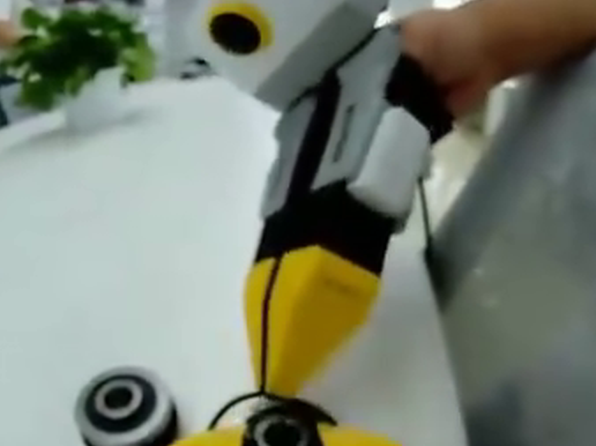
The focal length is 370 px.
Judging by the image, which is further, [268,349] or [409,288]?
[409,288]

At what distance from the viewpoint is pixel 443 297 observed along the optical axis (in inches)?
9.91

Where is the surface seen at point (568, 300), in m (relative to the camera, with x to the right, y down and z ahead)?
(0.144, 0.037, 0.157)

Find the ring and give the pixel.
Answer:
[235, 404]

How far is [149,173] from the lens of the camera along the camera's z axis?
0.426m

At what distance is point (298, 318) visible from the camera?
10.8 centimetres

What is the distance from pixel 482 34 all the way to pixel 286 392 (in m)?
0.197

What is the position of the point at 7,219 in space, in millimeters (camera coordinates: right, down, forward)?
(-315, -11, 319)

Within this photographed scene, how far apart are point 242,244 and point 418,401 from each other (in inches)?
6.73

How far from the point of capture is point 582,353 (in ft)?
0.440

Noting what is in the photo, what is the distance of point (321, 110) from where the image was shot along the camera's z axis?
158 mm

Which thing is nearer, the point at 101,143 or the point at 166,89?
the point at 101,143

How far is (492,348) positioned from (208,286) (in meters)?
0.181

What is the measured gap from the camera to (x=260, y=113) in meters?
0.754

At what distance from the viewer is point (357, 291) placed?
0.112 m

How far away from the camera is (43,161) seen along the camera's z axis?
0.511 metres

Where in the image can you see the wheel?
(279,434)

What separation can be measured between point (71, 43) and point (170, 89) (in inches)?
27.78

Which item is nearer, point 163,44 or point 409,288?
point 409,288
